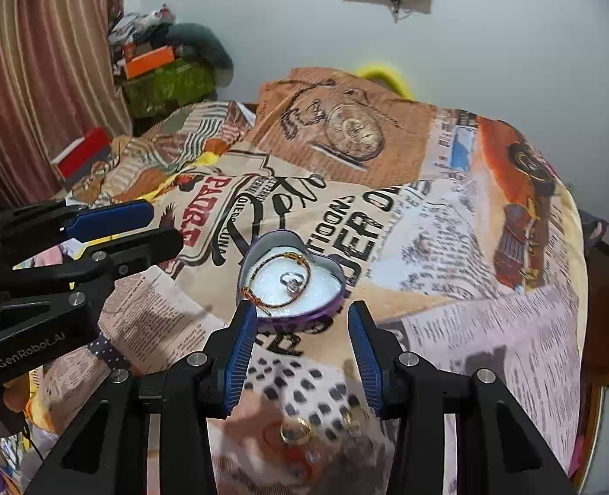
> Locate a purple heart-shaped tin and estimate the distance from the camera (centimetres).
(264, 242), 27.0 cm
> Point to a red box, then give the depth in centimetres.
(85, 151), 79.1 cm
